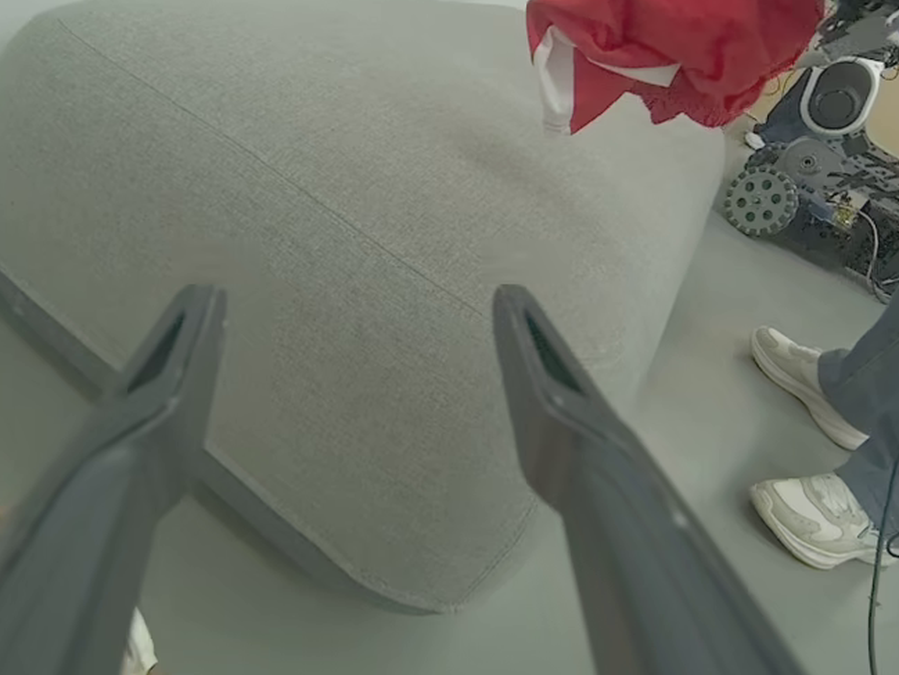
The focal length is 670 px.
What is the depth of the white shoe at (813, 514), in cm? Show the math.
Physical size ≈ 10.9 cm
Opposite edges: (809, 477), (819, 568)
Apparent size = sqrt((819 - 809)^2 + (568 - 477)^2) = 92 px
Depth = focal length * physical size / apparent size = 670 * 10.9 / 92 = 79.4 cm
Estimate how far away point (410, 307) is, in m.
0.409
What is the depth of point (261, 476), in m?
0.487
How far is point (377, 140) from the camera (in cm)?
47.7
